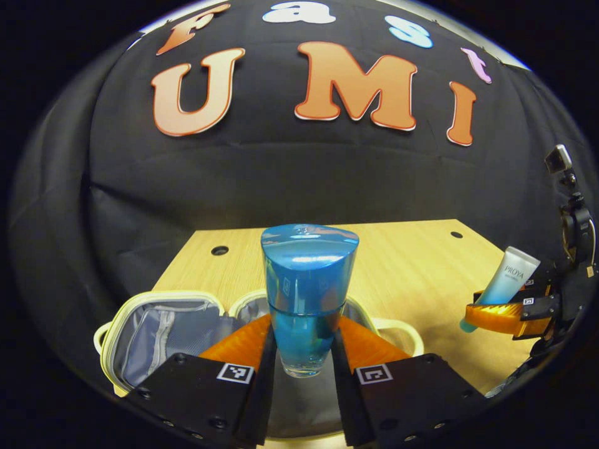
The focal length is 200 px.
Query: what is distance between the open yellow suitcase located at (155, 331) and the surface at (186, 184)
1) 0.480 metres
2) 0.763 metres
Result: 1
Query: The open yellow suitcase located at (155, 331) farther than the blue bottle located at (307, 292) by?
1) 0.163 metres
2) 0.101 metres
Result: 1
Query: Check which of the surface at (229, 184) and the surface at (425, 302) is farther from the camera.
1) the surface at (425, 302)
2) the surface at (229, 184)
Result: 2
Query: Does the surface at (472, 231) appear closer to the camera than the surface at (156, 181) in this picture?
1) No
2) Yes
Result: 1
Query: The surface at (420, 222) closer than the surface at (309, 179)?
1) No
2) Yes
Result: 1
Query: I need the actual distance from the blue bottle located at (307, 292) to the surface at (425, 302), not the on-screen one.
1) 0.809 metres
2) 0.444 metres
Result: 2
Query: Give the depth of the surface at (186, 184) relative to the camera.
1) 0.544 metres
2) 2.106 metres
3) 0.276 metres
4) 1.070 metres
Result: 1
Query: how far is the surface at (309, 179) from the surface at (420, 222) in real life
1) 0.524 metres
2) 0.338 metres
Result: 1
